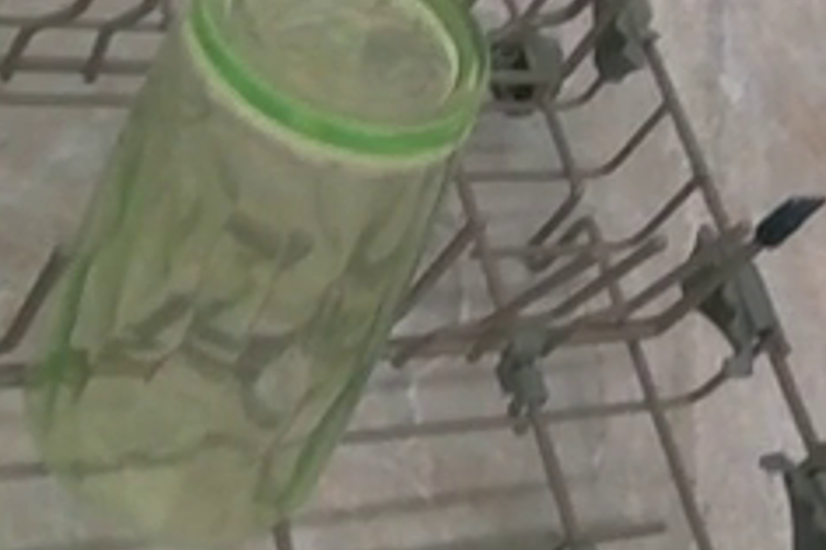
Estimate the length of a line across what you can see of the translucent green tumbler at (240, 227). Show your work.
True span ≈ 6.6 cm
Edge pixels: (108, 172), (399, 293)
Span in pixels = sqrt((399 - 108)^2 + (293 - 172)^2) = 315 px
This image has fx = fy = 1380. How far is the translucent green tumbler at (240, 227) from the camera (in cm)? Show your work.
Distance from the camera = focal length * true span / span in pixels = 1380 * 6.6 / 315 = 28.9 cm
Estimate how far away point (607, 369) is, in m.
0.487
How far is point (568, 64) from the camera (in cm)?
47.7
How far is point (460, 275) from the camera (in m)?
0.484
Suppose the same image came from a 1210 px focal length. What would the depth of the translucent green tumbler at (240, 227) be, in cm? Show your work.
Distance from the camera = focal length * true span / span in pixels = 1210 * 6.6 / 315 = 25.4 cm
